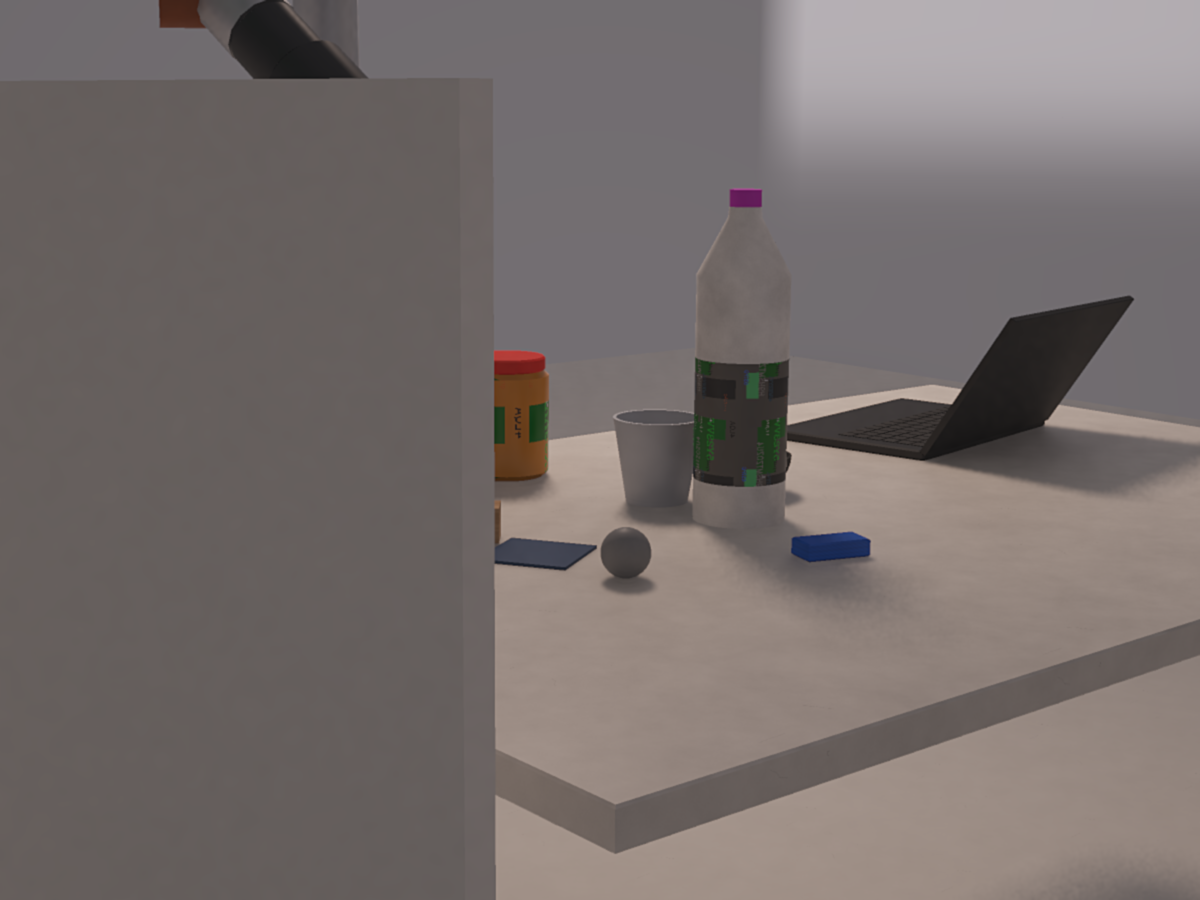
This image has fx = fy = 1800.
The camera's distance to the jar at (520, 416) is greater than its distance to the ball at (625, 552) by 0.4 meters.
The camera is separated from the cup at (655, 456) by 1.7 meters.
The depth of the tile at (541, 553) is 1.6 meters.
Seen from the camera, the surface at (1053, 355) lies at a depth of 2.1 meters.
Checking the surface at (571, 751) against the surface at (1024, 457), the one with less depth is the surface at (571, 751).
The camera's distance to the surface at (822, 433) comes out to 2.1 meters.
